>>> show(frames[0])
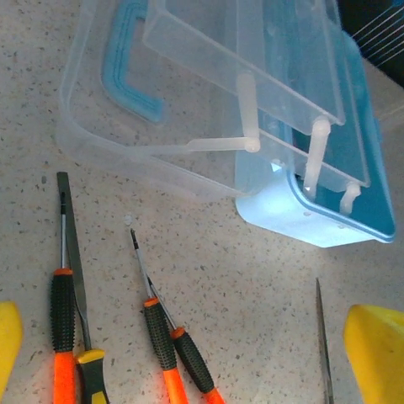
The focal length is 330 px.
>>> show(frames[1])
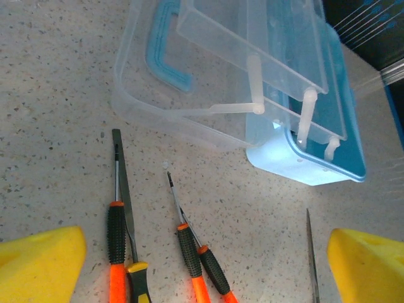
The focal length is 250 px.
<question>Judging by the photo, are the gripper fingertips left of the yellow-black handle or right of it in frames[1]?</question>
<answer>right</answer>
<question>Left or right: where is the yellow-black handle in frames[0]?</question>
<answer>left</answer>
